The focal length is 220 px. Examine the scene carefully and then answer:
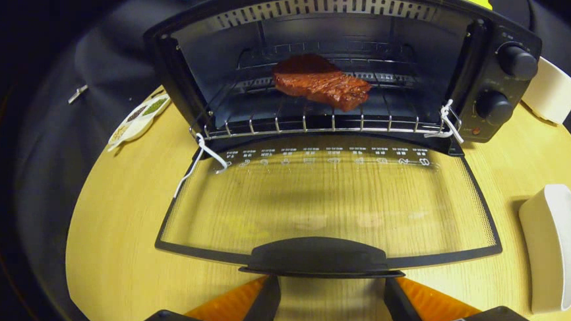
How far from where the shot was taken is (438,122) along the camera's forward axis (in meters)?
0.155

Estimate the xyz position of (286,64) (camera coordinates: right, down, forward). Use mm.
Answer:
(-4, -102, 181)

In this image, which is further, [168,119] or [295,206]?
[168,119]

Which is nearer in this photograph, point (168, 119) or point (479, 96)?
point (479, 96)

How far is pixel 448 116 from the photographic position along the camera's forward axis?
0.154 meters

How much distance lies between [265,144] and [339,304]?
7.40 inches

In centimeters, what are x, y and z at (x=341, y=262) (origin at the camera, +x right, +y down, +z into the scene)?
(3.1, 6.8, 11.1)

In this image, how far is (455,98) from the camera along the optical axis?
0.453 feet

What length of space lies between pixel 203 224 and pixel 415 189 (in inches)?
7.61

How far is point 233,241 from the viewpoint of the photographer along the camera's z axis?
0.162 meters

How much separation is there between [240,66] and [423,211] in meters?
0.271

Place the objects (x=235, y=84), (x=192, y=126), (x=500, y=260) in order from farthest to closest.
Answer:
(x=235, y=84) > (x=192, y=126) > (x=500, y=260)

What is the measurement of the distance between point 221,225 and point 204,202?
0.036 metres

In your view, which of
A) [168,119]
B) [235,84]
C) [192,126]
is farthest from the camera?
[168,119]

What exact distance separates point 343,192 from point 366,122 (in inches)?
2.80

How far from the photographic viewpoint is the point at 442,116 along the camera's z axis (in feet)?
0.469

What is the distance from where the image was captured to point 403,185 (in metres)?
0.166

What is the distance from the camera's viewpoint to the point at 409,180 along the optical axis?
0.168 meters

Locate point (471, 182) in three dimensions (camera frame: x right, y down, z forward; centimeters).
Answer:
(17.8, 1.7, 15.2)

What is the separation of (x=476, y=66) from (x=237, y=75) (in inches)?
9.91

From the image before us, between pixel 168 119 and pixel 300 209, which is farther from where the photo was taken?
pixel 168 119

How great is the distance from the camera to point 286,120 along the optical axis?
188 mm

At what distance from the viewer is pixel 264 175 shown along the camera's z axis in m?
0.206
